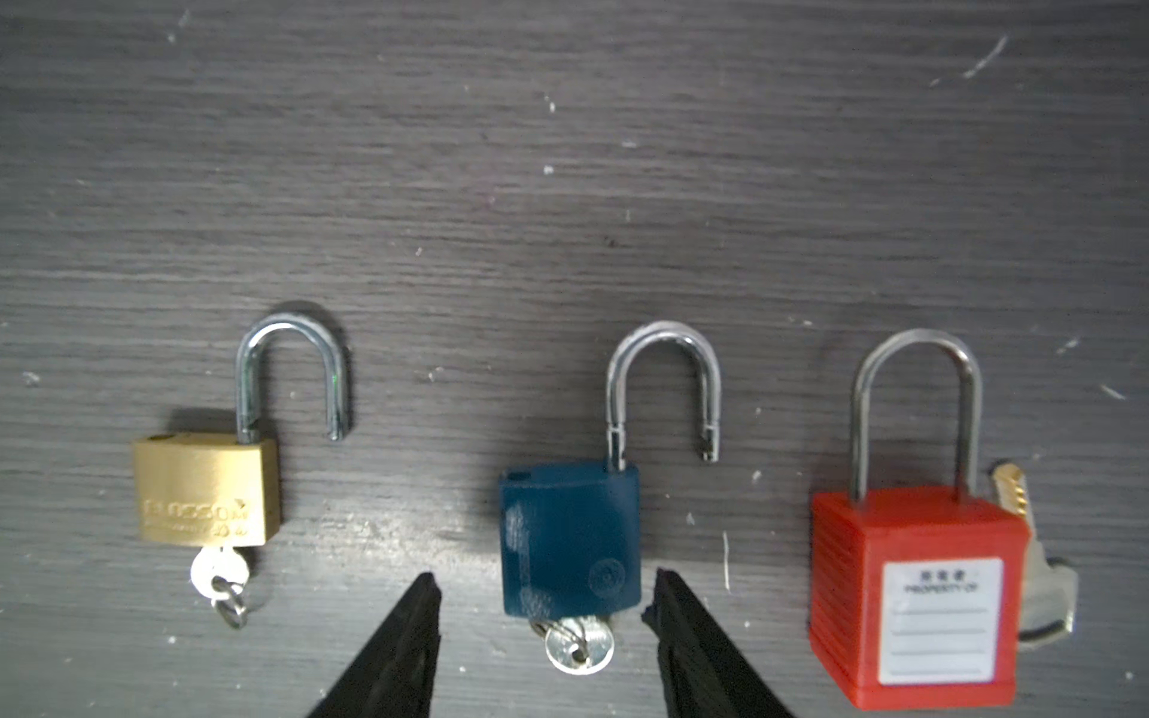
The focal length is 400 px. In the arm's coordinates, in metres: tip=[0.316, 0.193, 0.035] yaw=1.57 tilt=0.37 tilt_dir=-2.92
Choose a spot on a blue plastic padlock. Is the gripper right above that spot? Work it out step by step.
Blue plastic padlock: pixel (572, 559)
Where the gripper would land: (547, 571)
Gap right in the picture ≈ 0.006 m
Gap up in the picture ≈ 0.003 m
Picture right, in the arm's axes = (cos(yaw), sin(yaw)) = (cos(1.57), sin(1.57)) = (0.001, 1.000)
Picture up, in the arm's axes = (-sin(yaw), cos(yaw)) = (-1.000, 0.001)
Move = gap right * picture right + gap up * picture up = 0.006 * (0.001, 1.000) + 0.003 * (-1.000, 0.001) = (-0.003, 0.006) m
Target = tip + move = (0.316, 0.193) + (-0.003, 0.006) = (0.313, 0.199) m
Distance to move = sqrt((-0.003)^2 + 0.006^2) = 0.007 m
Lined up (within 0.02 m)? 0.007 < 0.02, so yes
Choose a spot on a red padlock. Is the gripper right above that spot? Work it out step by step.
Red padlock: pixel (919, 554)
Where the gripper would land: (547, 571)
Gap right in the picture ≈ 0.088 m
Gap up in the picture ≈ 0.008 m
Picture right, in the arm's axes = (cos(yaw), sin(yaw)) = (cos(1.57), sin(1.57)) = (0.001, 1.000)
Picture up, in the arm's axes = (-sin(yaw), cos(yaw)) = (-1.000, 0.001)
Move = gap right * picture right + gap up * picture up = 0.088 * (0.001, 1.000) + 0.008 * (-1.000, 0.001) = (-0.008, 0.088) m
Target = tip + move = (0.316, 0.193) + (-0.008, 0.088) = (0.308, 0.281) m
Distance to move = sqrt((-0.008)^2 + 0.088^2) = 0.088 m
Lined up (within 0.02 m)? 0.088 >= 0.02, so no
